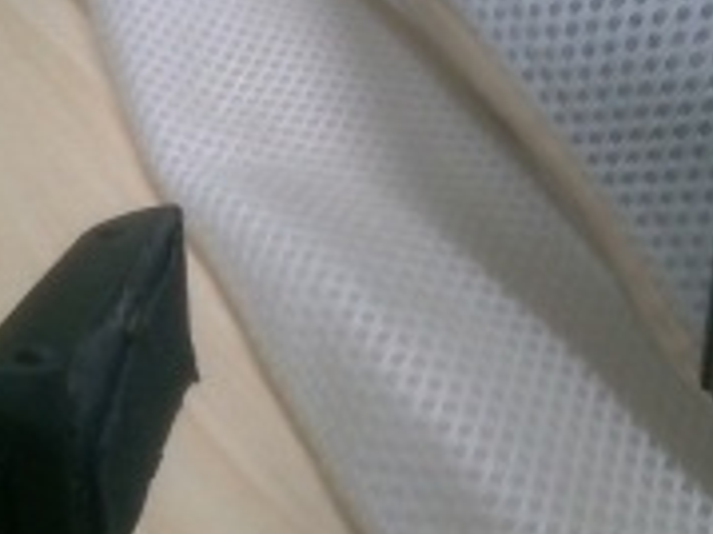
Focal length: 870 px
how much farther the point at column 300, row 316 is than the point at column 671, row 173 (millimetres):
24
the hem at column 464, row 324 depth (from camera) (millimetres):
175
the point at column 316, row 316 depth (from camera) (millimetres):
179
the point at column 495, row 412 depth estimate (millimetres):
167
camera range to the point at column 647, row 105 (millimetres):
156
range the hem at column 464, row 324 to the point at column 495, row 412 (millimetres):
19
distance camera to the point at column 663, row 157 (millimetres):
156
